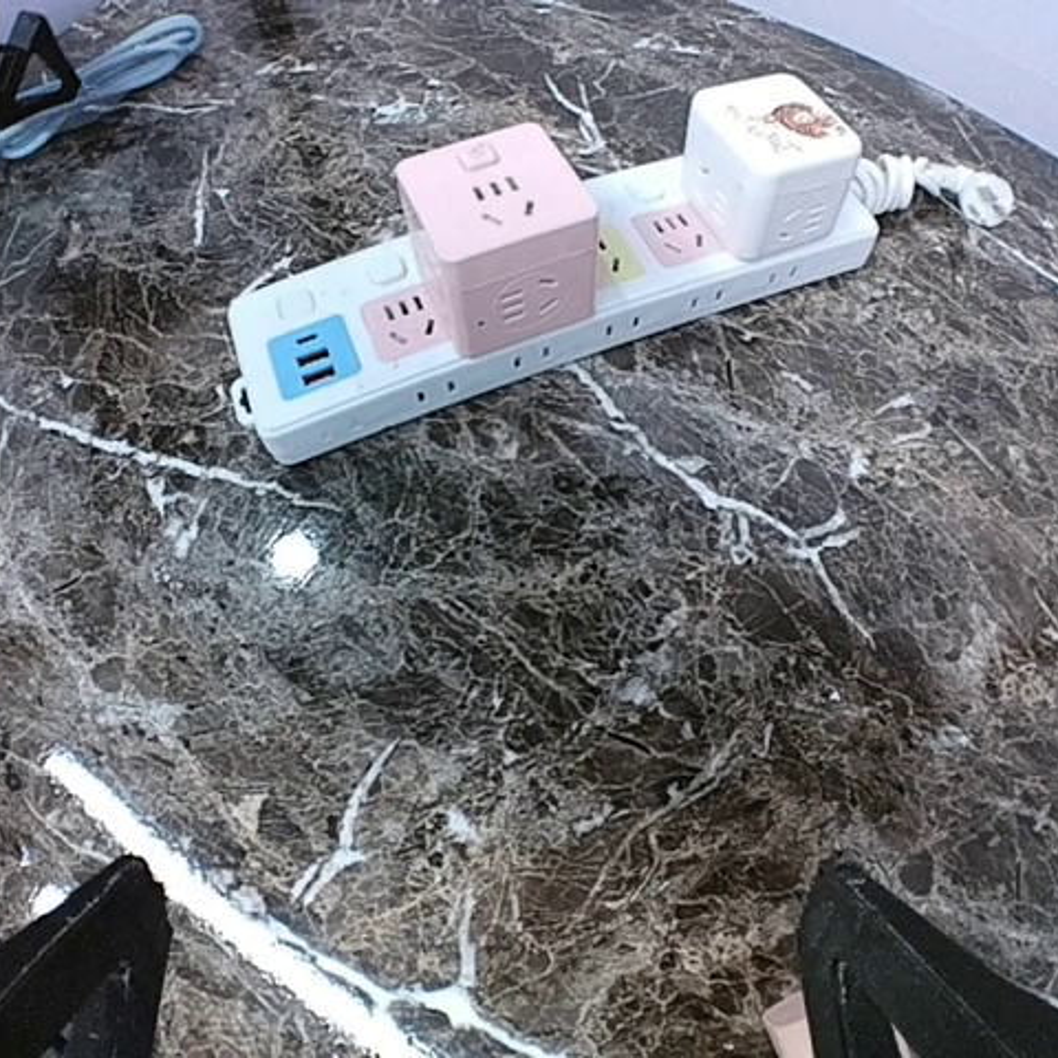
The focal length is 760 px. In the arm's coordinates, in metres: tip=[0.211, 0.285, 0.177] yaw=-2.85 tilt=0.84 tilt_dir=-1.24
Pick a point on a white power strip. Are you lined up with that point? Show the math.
White power strip: at (316, 402)
Spot straight below the gripper: (514, 862)
Offset right in the image ≈ -0.074 m
Offset up in the image ≈ 0.171 m
Image right, in the arm's axes = (cos(yaw), sin(yaw)) = (cos(-2.85), sin(-2.85)) = (-0.958, -0.287)
Image up, in the arm's axes = (-sin(yaw), cos(yaw)) = (0.287, -0.958)
Move = offset right × image right + offset up × image up = -0.074 × (-0.958, -0.287) + 0.171 × (0.287, -0.958) = (0.120, -0.143) m
New position = tip + move = (0.211, 0.285) + (0.120, -0.143) = (0.331, 0.142) m
Length of the move = √(0.120² + (-0.143)²) = 0.187 m
Lined up (within 0.02 m)? 0.187 ≥ 0.02, so no
